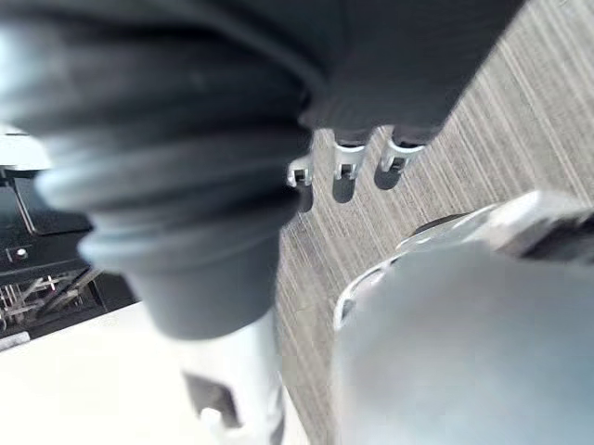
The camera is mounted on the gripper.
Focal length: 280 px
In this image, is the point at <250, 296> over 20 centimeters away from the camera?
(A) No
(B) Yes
A
